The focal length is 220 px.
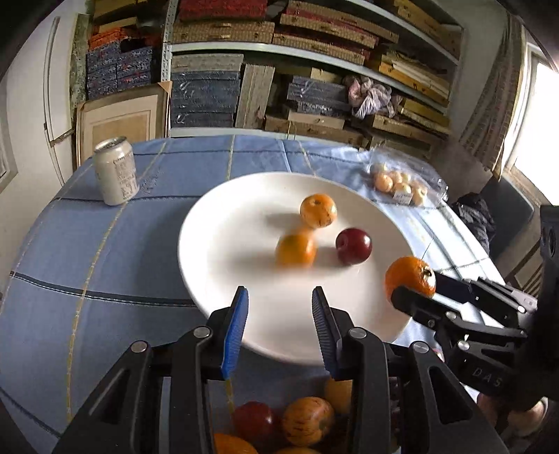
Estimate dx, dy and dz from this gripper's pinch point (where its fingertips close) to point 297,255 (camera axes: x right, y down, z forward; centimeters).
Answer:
(1.5, -1.9, 6.2)

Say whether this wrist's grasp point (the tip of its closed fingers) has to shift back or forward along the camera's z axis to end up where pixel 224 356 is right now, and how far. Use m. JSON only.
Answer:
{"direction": "back", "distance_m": 0.065}

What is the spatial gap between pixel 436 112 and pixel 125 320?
71.07 inches

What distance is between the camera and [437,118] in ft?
3.434

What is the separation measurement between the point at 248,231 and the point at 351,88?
1.219 metres

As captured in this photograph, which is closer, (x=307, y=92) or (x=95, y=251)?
(x=95, y=251)

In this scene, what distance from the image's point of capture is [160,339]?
0.481ft

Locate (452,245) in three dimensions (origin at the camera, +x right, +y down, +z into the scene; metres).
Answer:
(0.328, 0.014, 0.315)

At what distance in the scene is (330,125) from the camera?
114.2 centimetres

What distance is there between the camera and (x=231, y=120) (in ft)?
3.547

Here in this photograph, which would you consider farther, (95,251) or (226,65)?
(226,65)

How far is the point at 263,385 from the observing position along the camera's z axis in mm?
138

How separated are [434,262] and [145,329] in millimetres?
383

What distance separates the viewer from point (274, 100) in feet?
3.709

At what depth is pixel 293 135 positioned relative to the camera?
1.153 metres

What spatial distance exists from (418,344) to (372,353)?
22 mm

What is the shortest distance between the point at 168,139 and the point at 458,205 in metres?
1.334

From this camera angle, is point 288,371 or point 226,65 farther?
point 226,65

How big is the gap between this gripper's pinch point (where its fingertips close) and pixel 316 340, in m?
0.067

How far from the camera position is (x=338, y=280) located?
21.8cm

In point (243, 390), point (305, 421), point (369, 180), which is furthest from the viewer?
point (369, 180)

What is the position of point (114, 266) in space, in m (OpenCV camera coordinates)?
(-0.181, 0.031, 0.182)

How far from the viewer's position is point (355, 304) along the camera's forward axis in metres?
0.198

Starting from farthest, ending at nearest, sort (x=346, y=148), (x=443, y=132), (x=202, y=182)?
1. (x=443, y=132)
2. (x=346, y=148)
3. (x=202, y=182)

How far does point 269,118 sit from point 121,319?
1.218 metres

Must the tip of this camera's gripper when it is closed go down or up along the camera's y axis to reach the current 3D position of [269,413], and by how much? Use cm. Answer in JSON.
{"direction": "down", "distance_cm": 7.9}

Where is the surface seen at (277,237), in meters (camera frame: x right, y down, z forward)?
(-0.003, 0.000, 0.248)
